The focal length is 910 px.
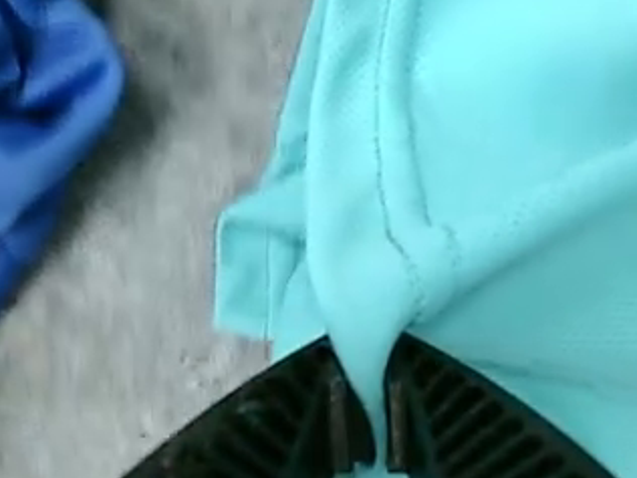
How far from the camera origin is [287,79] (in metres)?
0.20

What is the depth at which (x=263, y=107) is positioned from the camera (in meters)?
0.20

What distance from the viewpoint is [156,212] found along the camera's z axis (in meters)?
0.21

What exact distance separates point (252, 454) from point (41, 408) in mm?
133

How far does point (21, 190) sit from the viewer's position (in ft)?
0.58

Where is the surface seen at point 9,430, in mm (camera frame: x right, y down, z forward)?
(-73, 45, 229)

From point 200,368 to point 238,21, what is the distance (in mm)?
81

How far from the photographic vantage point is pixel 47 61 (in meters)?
0.17

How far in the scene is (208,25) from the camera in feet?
0.63

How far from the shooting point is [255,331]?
21.2 cm

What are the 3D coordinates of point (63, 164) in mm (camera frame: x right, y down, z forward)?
(-48, -14, 178)

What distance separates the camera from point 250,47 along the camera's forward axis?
0.636ft

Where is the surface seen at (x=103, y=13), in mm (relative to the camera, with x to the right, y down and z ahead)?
(-44, -47, 194)

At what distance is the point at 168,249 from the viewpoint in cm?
21.1
